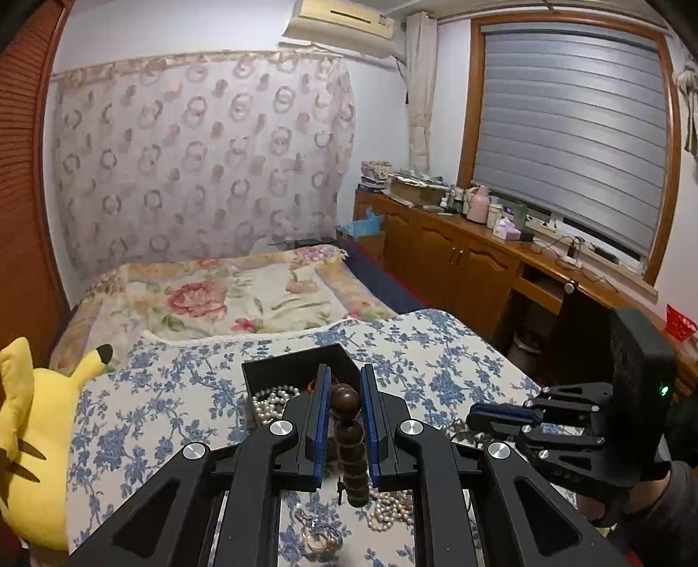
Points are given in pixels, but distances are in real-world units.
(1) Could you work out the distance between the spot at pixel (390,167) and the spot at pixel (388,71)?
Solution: 92.3 centimeters
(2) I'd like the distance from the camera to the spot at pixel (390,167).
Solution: 224.5 centimeters
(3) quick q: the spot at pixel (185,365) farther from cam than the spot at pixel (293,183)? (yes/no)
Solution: No
